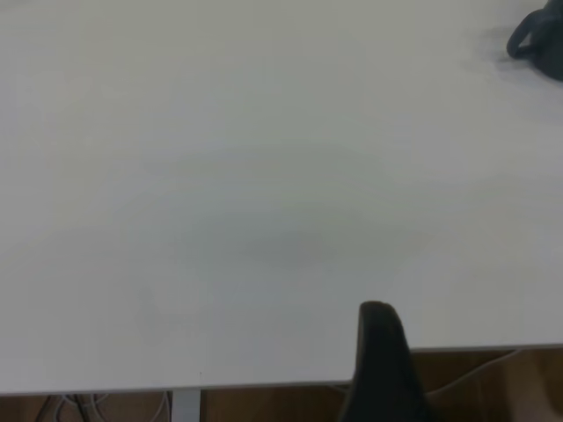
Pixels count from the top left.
Which is at less depth: the mug at (537, 39) or point (70, 337)?
point (70, 337)
Depth reading at point (431, 360) (mm)?
1176 millimeters
Who is nearer to the camera, point (149, 60) or point (481, 373)?
point (149, 60)
depth of point (457, 96)
I need it in mm.
576 millimeters
How far is point (107, 175) to the mug at (537, 39) (mm)?
460 millimeters
How far from the camera would you say point (107, 175) is (mm)?
540 millimeters
